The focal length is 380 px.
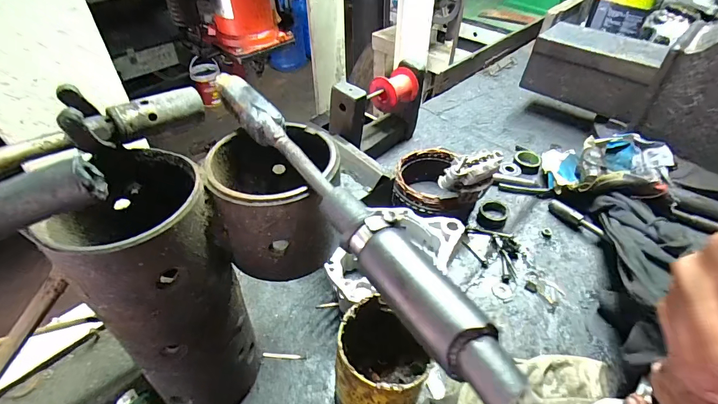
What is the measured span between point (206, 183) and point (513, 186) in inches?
18.52

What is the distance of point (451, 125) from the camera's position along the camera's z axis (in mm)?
711

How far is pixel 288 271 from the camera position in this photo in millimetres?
268

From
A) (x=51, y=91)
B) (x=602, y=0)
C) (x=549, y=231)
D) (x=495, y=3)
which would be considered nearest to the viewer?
(x=51, y=91)

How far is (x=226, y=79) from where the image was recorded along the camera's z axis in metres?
0.280

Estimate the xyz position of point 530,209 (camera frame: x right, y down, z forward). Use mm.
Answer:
(253, 10, 553)

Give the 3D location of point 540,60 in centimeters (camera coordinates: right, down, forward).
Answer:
(32.0, -25.1, 65.4)

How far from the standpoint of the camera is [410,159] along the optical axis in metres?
0.541

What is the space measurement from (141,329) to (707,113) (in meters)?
0.710

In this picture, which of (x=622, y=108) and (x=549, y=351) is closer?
(x=549, y=351)

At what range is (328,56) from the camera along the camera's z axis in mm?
1094

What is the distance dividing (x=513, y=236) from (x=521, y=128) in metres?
0.287

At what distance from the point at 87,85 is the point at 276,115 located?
31.5 cm

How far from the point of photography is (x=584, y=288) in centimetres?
45.6

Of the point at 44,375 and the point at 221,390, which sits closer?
the point at 221,390

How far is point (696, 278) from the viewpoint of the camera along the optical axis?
19.8 centimetres

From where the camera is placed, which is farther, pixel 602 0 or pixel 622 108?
pixel 602 0

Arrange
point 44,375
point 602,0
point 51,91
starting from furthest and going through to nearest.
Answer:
point 602,0
point 51,91
point 44,375

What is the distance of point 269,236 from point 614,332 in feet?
1.313

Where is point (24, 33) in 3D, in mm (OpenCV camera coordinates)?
(-326, -165, 372)

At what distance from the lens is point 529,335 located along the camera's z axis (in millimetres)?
413

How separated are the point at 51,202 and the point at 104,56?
14.81 inches

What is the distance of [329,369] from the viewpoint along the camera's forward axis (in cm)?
38.0
